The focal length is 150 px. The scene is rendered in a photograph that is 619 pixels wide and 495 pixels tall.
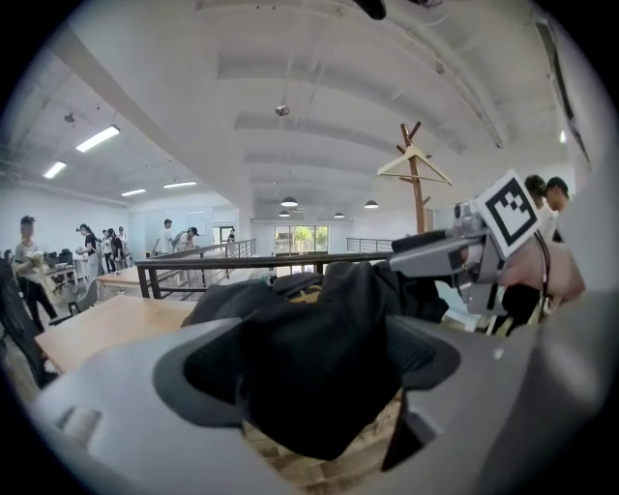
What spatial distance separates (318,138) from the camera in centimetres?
348.2

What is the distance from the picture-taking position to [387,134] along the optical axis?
318.0 centimetres

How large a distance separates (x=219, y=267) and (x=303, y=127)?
380.6cm

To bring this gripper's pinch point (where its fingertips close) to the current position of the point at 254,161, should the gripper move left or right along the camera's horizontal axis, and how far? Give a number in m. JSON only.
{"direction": "left", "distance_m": 1.970}

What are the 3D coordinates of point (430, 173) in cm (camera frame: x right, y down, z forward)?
(57.5, -36.8, 56.2)

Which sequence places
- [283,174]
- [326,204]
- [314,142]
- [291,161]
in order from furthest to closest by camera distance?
[326,204] > [283,174] > [291,161] > [314,142]

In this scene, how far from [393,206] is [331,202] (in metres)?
2.881

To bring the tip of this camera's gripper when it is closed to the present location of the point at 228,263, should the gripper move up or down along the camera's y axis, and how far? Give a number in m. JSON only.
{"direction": "down", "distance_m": 0.069}

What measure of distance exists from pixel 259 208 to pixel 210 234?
2719 millimetres

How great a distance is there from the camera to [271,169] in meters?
4.891

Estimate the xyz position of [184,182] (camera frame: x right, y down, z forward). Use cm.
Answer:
(-423.8, -214.2, 359.3)

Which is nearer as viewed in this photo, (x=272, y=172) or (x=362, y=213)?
(x=272, y=172)

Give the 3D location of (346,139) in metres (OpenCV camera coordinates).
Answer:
(0.888, -2.973, 3.427)

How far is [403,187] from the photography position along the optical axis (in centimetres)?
552.6

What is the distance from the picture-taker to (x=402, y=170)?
0.585 meters

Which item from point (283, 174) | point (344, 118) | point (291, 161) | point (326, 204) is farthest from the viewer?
point (326, 204)

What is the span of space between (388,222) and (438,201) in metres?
2.387

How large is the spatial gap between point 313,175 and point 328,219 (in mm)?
2290

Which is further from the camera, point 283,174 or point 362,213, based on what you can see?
point 362,213

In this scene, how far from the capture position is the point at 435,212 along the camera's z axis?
540.3cm

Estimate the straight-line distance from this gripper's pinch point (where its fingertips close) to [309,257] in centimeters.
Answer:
106.9

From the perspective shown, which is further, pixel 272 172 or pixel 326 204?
pixel 326 204

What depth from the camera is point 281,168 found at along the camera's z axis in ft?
15.971

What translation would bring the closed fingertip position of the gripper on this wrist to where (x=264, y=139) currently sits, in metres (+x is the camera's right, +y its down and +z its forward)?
(-1.376, -3.032, 3.256)

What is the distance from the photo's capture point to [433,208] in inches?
206.85

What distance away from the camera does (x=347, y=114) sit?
8.513 ft

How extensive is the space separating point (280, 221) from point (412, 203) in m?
6.082
